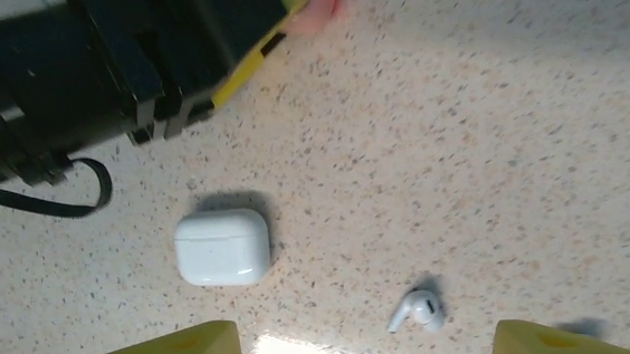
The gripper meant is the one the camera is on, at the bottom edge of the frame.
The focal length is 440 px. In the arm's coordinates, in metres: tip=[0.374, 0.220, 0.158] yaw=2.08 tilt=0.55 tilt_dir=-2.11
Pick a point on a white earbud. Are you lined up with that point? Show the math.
White earbud: pixel (422, 303)
Going straight down, the gripper lands at: (444, 247)
Offset right in the image ≈ -0.009 m
Offset up in the image ≈ -0.027 m
Image right, in the arm's axes = (cos(yaw), sin(yaw)) = (cos(2.08), sin(2.08)) = (-0.487, 0.873)
Image up, in the arm's axes = (-sin(yaw), cos(yaw)) = (-0.873, -0.487)
Move = offset right · image right + offset up · image up = -0.009 · (-0.487, 0.873) + (-0.027) · (-0.873, -0.487) = (0.028, 0.005) m
Goal = tip + move = (0.374, 0.220) + (0.028, 0.005) = (0.402, 0.225) m
Distance to move = √(0.028² + 0.005²) = 0.028 m
Lined up (within 0.02 m)? 0.028 ≥ 0.02, so no
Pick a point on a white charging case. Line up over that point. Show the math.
White charging case: pixel (221, 245)
Going straight down, the gripper lands at: (444, 247)
Offset right in the image ≈ -0.123 m
Offset up in the image ≈ 0.000 m
Image right, in the arm's axes = (cos(yaw), sin(yaw)) = (cos(2.08), sin(2.08)) = (-0.487, 0.873)
Image up, in the arm's axes = (-sin(yaw), cos(yaw)) = (-0.873, -0.487)
Move = offset right · image right + offset up · image up = -0.123 · (-0.487, 0.873) + 0.000 · (-0.873, -0.487) = (0.060, -0.107) m
Goal = tip + move = (0.374, 0.220) + (0.060, -0.107) = (0.434, 0.113) m
Distance to move = √(0.060² + (-0.107)²) = 0.123 m
Lined up before moving (within 0.02 m)? 0.123 ≥ 0.02, so no
